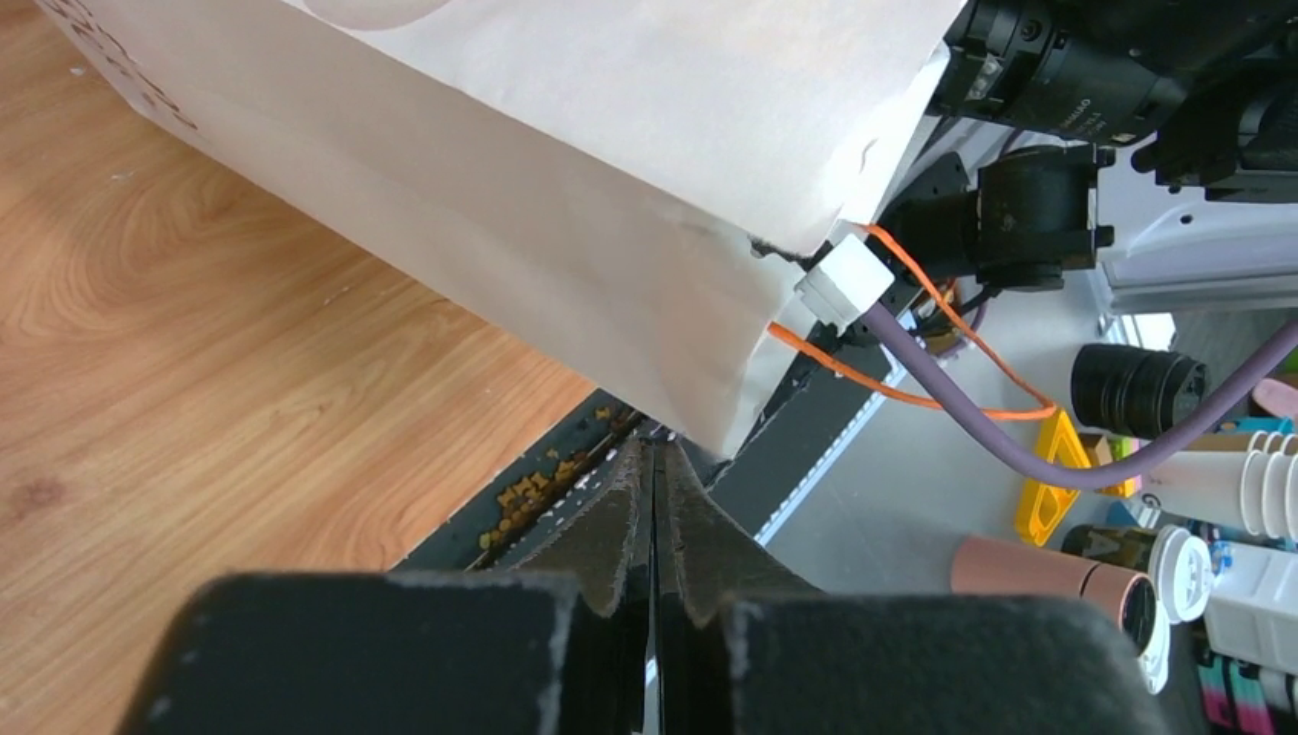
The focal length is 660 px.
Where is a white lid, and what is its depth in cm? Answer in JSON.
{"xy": [1182, 558], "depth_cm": 60.2}
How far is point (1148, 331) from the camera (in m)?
0.799
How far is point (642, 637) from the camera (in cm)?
4.3
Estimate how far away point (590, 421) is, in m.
0.396
